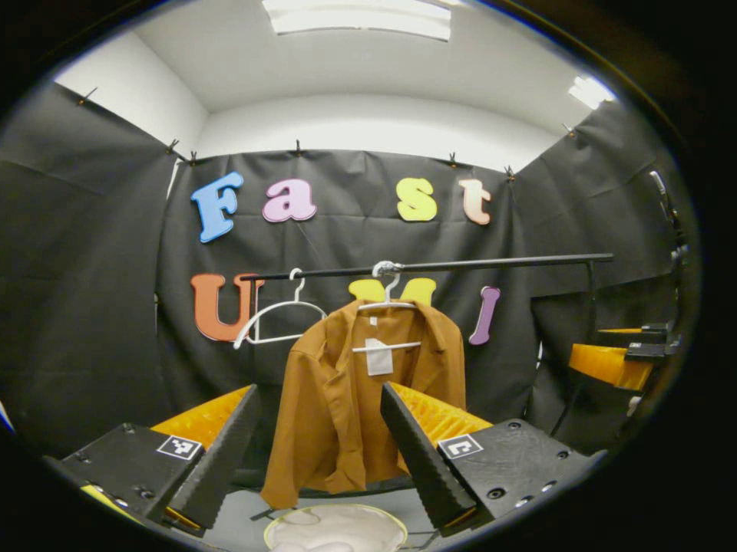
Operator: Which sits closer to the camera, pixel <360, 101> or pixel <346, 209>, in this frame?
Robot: pixel <346, 209>
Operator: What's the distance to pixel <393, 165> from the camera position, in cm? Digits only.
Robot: 101.5
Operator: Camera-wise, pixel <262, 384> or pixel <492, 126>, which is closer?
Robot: pixel <262, 384>
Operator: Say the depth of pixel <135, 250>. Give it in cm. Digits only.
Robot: 59.3
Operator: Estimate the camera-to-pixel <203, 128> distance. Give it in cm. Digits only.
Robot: 134.5
